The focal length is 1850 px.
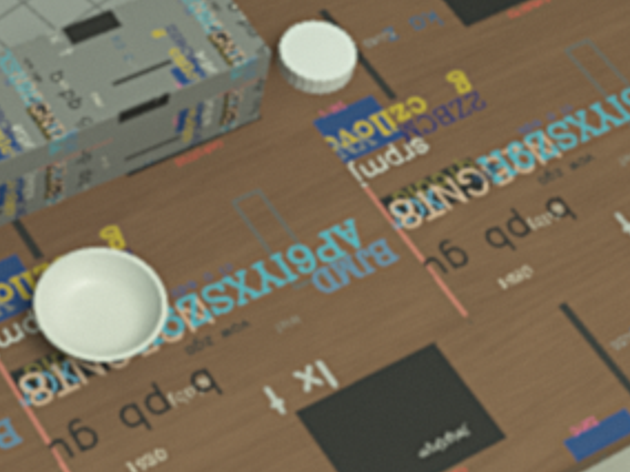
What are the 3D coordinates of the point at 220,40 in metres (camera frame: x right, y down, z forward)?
(-0.059, -0.122, 1.157)

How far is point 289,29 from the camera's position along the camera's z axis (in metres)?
1.243

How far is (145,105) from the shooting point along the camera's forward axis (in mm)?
1123

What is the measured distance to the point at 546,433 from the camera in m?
1.114

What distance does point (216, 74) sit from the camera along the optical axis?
1.142 m

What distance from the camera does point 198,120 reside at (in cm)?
117.3

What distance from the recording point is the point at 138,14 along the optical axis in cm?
115.9

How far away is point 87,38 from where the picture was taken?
1.142m

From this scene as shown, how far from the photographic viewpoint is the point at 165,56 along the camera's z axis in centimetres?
114.3

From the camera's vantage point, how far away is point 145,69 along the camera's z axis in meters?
1.135
